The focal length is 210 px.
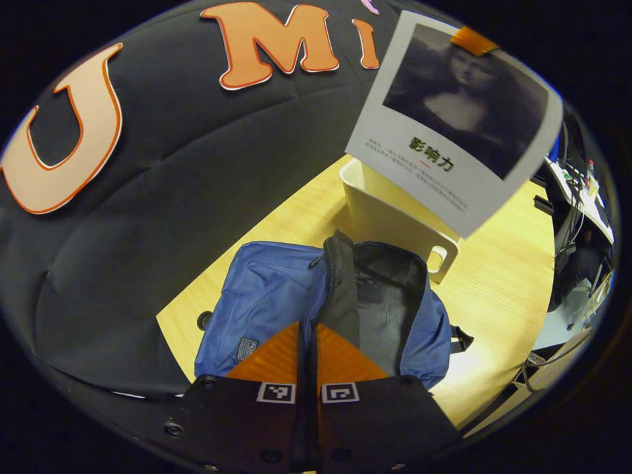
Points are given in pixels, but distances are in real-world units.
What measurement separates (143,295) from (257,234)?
368 millimetres

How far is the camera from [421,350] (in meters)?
0.24

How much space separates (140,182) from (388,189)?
479mm

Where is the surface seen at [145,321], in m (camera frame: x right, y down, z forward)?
(-0.465, 0.266, 0.395)

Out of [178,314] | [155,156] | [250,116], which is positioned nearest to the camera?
[155,156]

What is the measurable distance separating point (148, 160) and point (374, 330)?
0.49 meters

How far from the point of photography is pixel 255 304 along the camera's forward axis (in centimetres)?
31.6

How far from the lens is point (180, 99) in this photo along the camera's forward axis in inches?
8.83

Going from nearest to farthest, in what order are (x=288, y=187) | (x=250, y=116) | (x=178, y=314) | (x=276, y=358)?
(x=276, y=358)
(x=250, y=116)
(x=178, y=314)
(x=288, y=187)

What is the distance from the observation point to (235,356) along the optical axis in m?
0.25

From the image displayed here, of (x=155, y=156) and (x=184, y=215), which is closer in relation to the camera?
(x=155, y=156)

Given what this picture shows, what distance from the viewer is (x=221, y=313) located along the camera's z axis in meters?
0.30

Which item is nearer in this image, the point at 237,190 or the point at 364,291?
the point at 364,291

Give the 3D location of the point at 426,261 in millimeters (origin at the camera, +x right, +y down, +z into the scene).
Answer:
(204, 49, 349)

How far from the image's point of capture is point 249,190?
48.5cm

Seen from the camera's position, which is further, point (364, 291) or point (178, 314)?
point (178, 314)

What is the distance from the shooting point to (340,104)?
0.51 metres

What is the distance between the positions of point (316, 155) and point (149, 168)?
46.1 cm

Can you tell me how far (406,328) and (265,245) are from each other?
289 mm

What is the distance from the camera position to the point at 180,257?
0.42 meters

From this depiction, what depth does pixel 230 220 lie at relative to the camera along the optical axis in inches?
19.31

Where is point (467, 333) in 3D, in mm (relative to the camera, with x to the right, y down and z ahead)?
(280, 194, 272)

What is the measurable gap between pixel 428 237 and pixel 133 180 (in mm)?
505
